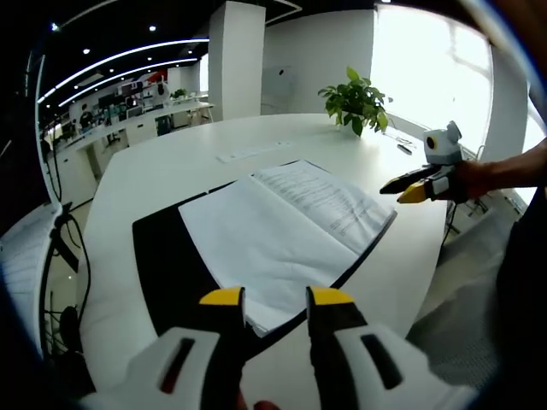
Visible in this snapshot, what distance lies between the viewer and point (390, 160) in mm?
636

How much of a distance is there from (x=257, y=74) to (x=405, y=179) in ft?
10.035

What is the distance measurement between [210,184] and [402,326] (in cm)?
46.8

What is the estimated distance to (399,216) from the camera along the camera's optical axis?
346mm

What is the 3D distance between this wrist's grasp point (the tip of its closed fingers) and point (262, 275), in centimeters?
12.1

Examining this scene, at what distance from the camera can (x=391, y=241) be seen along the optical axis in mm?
286

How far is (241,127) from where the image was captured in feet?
2.794

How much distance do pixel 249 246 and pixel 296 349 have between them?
0.538ft

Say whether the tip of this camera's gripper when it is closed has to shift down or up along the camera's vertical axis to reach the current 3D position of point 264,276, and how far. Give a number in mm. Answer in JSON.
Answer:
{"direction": "down", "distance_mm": 37}

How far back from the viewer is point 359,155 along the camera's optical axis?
2.038 feet

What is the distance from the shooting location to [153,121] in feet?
5.338

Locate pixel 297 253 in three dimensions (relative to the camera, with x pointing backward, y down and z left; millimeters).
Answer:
(-258, 71, -31)

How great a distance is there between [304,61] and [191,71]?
16.923ft

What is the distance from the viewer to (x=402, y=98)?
5.266 ft

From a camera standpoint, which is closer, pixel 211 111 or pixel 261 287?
pixel 261 287

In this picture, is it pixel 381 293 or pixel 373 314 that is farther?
pixel 381 293

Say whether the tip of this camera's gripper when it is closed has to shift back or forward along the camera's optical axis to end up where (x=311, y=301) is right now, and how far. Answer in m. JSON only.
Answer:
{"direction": "back", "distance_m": 0.024}

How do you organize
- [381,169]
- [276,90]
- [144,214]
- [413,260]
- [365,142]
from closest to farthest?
[413,260] < [144,214] < [381,169] < [365,142] < [276,90]

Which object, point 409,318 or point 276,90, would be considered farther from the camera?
point 276,90

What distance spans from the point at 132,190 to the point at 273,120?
90.4 centimetres

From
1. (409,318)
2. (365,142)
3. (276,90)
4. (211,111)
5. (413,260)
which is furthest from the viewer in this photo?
(276,90)

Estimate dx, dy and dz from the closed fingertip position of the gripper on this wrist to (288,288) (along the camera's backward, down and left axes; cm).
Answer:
(-9.9, 4.8, -1.3)

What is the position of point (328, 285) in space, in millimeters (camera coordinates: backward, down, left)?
(-216, 108, -70)

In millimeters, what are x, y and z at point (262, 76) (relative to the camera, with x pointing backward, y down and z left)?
(-2994, -2630, 265)

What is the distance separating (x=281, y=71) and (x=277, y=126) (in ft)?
8.957

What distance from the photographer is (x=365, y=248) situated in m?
0.261

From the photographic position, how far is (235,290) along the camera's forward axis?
94mm
